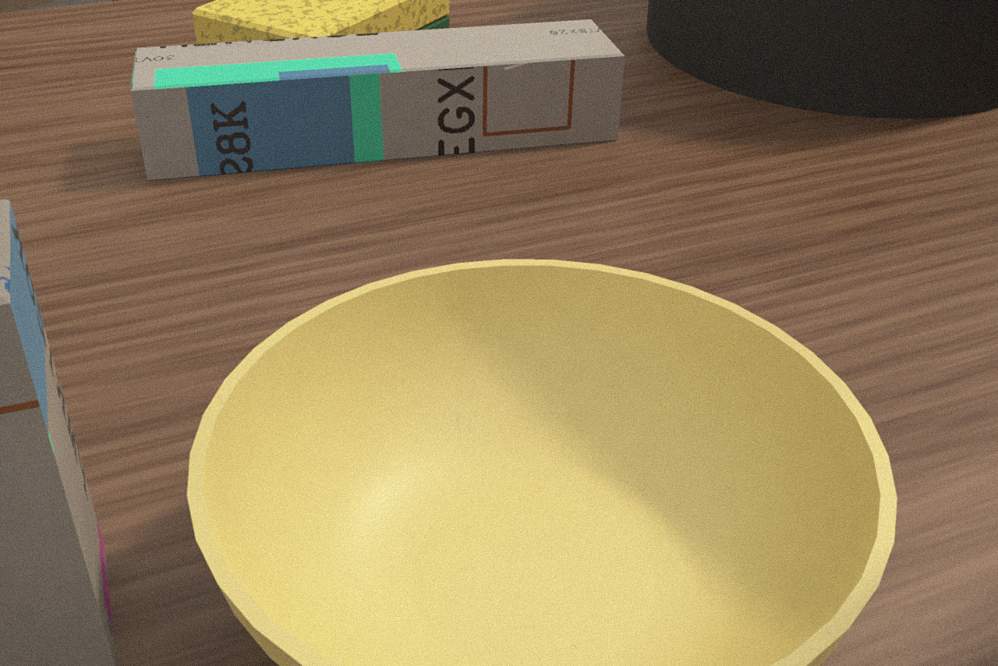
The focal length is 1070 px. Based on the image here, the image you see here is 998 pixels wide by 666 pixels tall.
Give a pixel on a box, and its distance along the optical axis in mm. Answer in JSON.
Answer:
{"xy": [373, 97], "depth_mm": 403}

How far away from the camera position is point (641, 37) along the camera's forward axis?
1.772 ft

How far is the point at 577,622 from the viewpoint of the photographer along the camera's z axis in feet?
0.75

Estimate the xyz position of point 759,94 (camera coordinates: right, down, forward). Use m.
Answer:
(0.115, -0.105, 0.474)

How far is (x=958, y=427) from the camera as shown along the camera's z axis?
0.953 ft

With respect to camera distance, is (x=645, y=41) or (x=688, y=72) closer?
(x=688, y=72)

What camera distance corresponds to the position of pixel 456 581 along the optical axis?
237 millimetres

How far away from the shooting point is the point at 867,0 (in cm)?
43.4

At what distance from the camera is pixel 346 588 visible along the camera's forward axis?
0.757ft

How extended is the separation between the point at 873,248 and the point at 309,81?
21.0 centimetres

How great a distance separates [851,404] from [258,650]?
0.444 feet

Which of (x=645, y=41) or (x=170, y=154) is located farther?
(x=645, y=41)

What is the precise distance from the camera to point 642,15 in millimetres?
568

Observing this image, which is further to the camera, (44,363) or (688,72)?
(688,72)

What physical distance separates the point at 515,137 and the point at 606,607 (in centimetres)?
23.8

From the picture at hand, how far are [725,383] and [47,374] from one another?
150 millimetres

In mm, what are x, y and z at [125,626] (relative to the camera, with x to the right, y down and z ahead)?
(-80, 63, 231)

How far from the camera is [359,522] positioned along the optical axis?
24.7 cm
